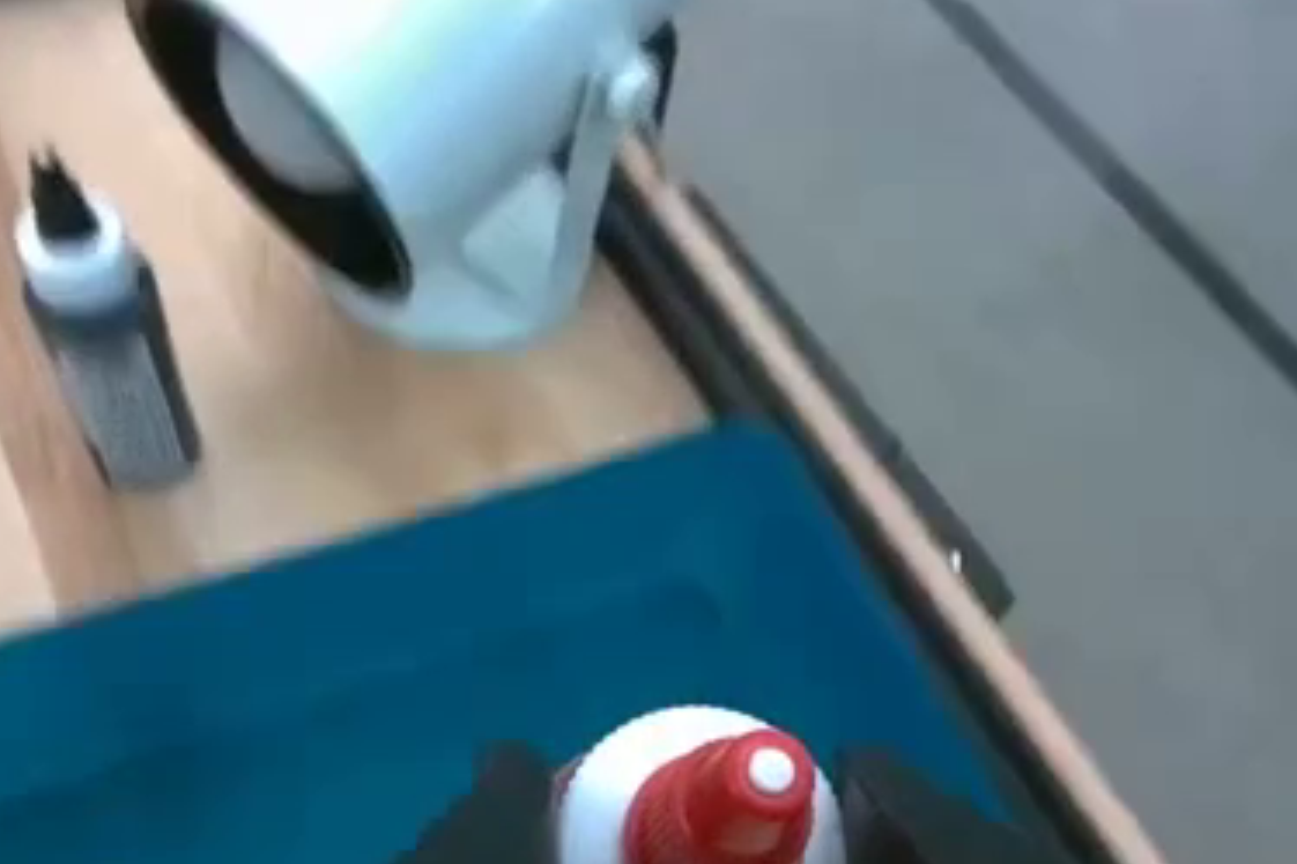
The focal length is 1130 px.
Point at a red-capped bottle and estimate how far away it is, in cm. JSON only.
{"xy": [702, 834], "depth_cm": 8.7}
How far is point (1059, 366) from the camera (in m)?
1.648
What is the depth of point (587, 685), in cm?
35.2
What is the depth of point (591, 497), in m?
0.319
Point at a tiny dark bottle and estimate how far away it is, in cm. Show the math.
Pixel: (84, 272)
Edges: (47, 343), (159, 297)
Size in pixels = sqrt((159 - 47)**2 + (343 - 297)**2) = 121 px
Actual size ~ 3.2 cm
Distance from the camera = focal length * actual size / size in pixels = 1130 * 3.2 / 121 = 29.9 cm
